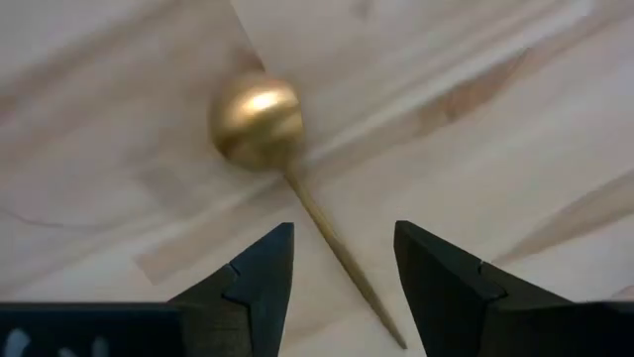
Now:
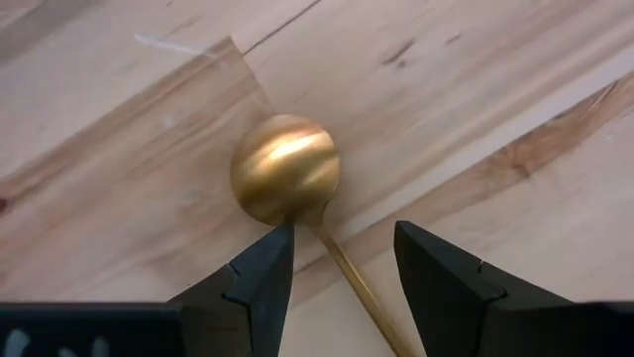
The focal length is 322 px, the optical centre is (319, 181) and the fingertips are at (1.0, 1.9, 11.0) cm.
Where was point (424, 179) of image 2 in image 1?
[374, 118]
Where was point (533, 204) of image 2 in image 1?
[458, 142]
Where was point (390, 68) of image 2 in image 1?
[356, 17]
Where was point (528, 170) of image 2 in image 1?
[457, 114]
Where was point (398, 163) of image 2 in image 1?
[354, 102]
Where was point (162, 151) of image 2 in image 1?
[148, 78]
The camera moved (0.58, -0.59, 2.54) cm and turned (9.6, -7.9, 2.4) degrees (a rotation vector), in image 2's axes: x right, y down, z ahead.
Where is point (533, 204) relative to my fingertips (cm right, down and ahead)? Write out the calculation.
Same point in image 1: (458, 142)
Lens distortion: small
Corrected for the turn = (458, 142) rotated by (-9.6, 7.9, -2.4) degrees = (512, 188)
Shift in x = 512 - 533 = -21 px
Pixels from centre = 512 - 319 = 193 px
Depth = (focal length * move right - pixels from centre * move ahead) / shift = (322 * 0.58 - 193 * 2.54) / (-21) = (186.76 - 490.22) / (-21) = -303.46 / (-21) = 14.5 cm
Right of the camera = (x - centre x) * depth / focal length = (533 - 319) * 14.5 / 322 = 9.6 cm
Down from the camera = (y - centre y) * depth / focal length = (204 - 181) * 14.5 / 322 = 1.0 cm
Offset = (right, down, depth) - fingertips = (9.6, 1.0, 14.5) - (1.0, 1.9, 11.0) = (8.6, -0.9, 3.5) cm
Would the fingertips close on that exact spot? no
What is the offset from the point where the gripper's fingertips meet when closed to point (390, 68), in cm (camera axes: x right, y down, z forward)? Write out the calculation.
Same point in image 1: (356, 17)
Lens distortion: small
Corrected for the turn = (356, 17) rotated by (-9.6, 7.9, -2.4) degrees = (392, 75)
Shift in y = 75 - 68 = 7 px, too small to triangulate
Depth by eye ≈ 12.4 cm
Right of the camera = (x - centre x) * depth / focal length = (390 - 319) * 12.4 / 322 = 2.7 cm
Down from the camera = (y - centre y) * depth / focal length = (68 - 181) * 12.4 / 322 = -4.4 cm
Offset = (right, down, depth) - fingertips = (2.7, -4.4, 12.4) - (1.0, 1.9, 11.0) = (1.7, -6.3, 1.4) cm
Would the fingertips close on that exact spot? no
